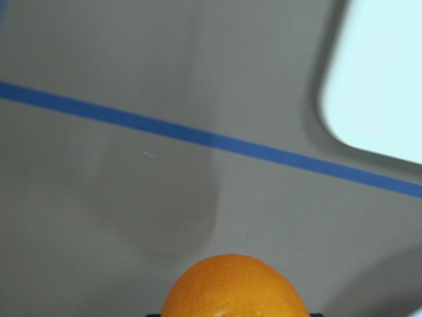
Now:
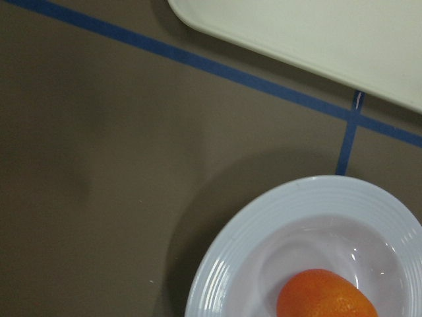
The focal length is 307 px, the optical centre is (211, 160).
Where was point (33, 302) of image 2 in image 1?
out of view
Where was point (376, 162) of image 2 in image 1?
out of view
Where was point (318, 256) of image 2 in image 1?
out of view
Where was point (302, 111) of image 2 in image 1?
out of view
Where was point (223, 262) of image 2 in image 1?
out of view
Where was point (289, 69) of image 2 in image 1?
out of view
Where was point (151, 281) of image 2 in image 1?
out of view
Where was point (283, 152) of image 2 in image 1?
out of view
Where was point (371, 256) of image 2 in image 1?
out of view
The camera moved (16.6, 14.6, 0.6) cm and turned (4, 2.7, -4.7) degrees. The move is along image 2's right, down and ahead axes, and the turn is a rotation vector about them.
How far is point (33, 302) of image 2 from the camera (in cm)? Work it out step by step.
In image 1: out of view, so can't triangulate
Estimated depth ≈ 22.4 cm
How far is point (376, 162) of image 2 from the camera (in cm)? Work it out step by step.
In image 1: out of view, so can't triangulate
Estimated depth ≈ 28.4 cm
